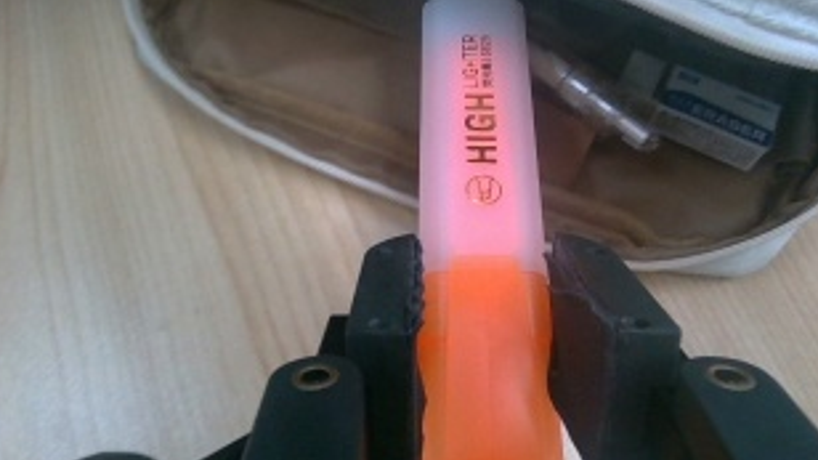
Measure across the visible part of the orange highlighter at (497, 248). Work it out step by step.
Physical size: about 1.9 cm
Opposite edges: (423, 248), (543, 248)
Size in the image = 543 - 423 = 120 px
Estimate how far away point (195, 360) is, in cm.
14.9
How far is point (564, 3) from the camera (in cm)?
16.6
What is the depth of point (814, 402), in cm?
14.4
